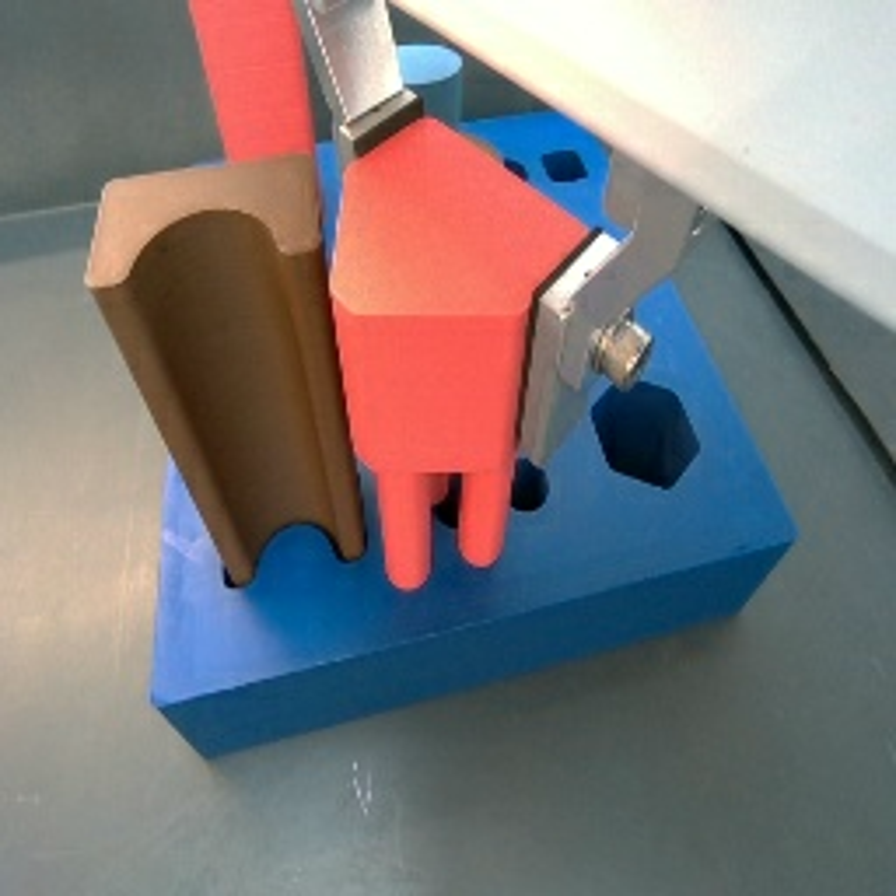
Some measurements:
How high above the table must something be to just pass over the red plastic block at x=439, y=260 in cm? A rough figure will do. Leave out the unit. 15
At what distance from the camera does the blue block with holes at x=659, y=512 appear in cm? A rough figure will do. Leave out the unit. 20
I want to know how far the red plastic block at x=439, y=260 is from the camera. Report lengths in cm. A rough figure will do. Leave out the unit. 11
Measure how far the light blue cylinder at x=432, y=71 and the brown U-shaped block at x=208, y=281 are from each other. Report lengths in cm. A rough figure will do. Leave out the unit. 16
